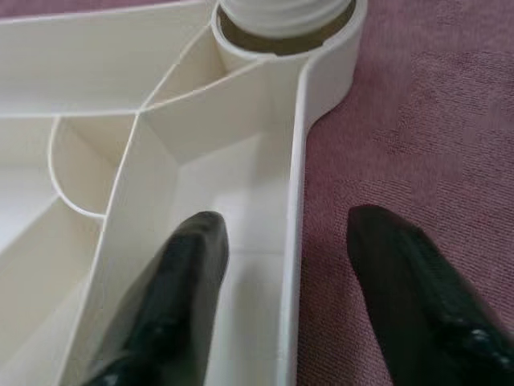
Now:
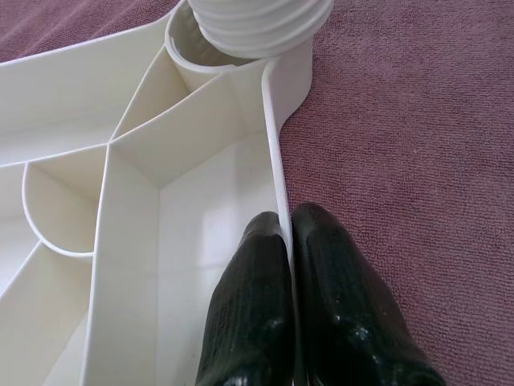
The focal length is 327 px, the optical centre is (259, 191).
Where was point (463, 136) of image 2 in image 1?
out of view
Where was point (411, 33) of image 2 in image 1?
out of view
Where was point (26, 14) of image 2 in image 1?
out of view
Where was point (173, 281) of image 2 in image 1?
hidden
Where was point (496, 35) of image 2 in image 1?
out of view
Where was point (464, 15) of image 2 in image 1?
out of view
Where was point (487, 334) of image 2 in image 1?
out of view
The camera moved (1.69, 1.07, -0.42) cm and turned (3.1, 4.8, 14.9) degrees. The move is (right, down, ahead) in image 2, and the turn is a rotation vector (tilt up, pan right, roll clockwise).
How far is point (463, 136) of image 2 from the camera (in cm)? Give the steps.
Match in image 1: out of view, so can't triangulate
Depth ≈ 12.1 cm
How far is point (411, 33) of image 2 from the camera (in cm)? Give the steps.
Match in image 1: out of view, so can't triangulate
Depth ≈ 14.7 cm
